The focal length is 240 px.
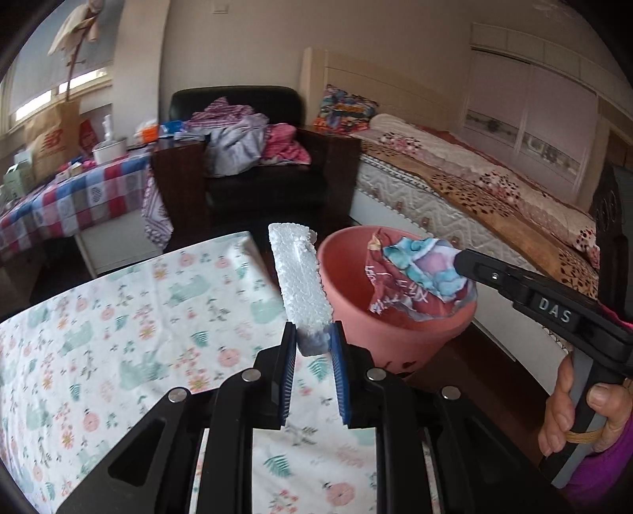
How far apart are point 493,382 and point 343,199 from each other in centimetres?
110.5

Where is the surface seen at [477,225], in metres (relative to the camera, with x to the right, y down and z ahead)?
(0.580, -0.152, 0.722)

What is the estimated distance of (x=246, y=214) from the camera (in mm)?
930

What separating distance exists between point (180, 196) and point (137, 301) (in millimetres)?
644

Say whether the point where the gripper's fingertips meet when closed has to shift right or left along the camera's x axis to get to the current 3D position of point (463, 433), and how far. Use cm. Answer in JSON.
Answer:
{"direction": "right", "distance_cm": 4.0}

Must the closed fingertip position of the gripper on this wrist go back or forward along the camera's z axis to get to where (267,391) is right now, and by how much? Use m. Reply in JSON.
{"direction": "back", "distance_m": 0.059}

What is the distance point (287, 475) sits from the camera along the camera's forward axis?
139mm

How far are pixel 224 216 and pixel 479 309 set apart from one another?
3.498 feet

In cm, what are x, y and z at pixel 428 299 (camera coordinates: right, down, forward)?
(8.9, 2.4, 17.6)

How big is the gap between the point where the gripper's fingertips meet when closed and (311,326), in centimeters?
0.3

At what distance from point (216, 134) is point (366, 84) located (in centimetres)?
119.6

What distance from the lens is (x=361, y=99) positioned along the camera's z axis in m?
1.33

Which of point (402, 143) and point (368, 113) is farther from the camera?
point (368, 113)

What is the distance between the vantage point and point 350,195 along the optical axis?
1.21m

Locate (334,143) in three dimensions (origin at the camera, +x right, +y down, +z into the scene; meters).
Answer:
(0.085, -0.554, 0.977)

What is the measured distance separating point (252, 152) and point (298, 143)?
330 mm

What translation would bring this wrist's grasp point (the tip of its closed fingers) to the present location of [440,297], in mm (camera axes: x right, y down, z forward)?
(96, -13, 37)

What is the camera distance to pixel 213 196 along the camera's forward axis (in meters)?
0.83

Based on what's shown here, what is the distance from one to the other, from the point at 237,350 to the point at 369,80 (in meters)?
1.97

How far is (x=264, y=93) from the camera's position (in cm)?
114.5

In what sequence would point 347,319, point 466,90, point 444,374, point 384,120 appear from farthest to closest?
point 466,90
point 384,120
point 444,374
point 347,319

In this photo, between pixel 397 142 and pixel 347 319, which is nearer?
pixel 347 319

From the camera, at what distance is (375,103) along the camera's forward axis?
1.36 m

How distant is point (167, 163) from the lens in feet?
2.20

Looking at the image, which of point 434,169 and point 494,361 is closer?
point 494,361

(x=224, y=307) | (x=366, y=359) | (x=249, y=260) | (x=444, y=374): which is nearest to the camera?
(x=366, y=359)

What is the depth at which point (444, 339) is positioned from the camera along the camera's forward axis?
22.6 cm
